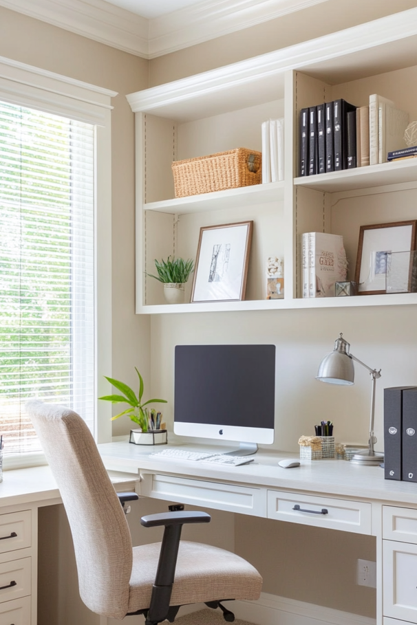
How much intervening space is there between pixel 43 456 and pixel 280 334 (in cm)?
118

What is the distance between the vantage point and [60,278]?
3279mm

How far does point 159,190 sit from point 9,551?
1877 mm

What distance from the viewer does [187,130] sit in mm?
3642

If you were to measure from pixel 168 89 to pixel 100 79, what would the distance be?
36 cm

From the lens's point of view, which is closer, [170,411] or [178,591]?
[178,591]

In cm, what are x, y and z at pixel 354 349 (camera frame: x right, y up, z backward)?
(58, -15, -290)

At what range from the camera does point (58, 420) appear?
2.04 metres

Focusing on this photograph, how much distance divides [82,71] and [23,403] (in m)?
1.54

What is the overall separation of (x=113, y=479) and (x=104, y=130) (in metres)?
1.64

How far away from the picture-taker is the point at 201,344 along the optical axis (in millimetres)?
3262

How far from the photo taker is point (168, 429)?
3.52m

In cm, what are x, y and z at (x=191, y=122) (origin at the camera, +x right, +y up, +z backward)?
(-8, 93, -363)

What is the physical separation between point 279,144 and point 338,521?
149 cm

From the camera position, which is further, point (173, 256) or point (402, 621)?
point (173, 256)

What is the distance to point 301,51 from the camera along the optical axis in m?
2.81

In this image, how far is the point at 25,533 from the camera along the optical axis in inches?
102

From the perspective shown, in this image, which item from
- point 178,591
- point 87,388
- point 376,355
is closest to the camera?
point 178,591

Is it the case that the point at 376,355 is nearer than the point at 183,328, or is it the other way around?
the point at 376,355

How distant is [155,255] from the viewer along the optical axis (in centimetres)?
354

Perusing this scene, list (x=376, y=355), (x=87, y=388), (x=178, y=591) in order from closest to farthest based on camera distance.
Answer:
1. (x=178, y=591)
2. (x=376, y=355)
3. (x=87, y=388)

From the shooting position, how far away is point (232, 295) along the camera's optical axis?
10.5 ft

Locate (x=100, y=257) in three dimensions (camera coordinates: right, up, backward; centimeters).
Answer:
(-51, 26, -339)
